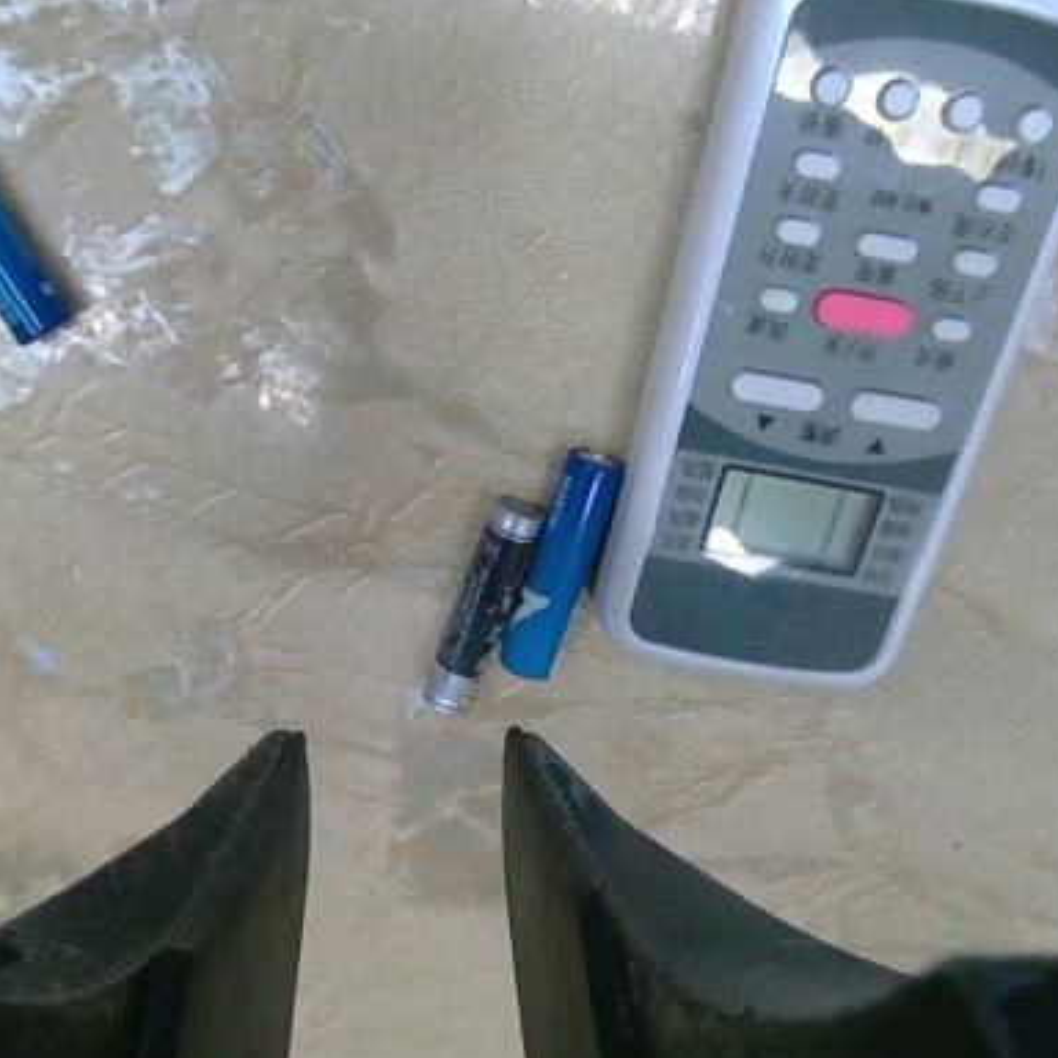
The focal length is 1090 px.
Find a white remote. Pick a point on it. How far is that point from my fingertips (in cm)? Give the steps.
Where the fingertips would meet: at (402, 756), depth ~ 14.9 cm
White remote: at (916, 106), depth ~ 14.9 cm
Ahead = object depth - fingertip depth = 14.9 - 14.9 = 0.0 cm
Right of the fingertips ~ 7.1 cm
Down from the fingertips ~ -9.0 cm
Total distance = sqrt(ahead**2 + right**2 + down**2) = sqrt(0.0**2 + 7.1**2 + (-9.0)**2) = 11.5 cm
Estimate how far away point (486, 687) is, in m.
0.213
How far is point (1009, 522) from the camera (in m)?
0.194
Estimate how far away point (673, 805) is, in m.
0.224
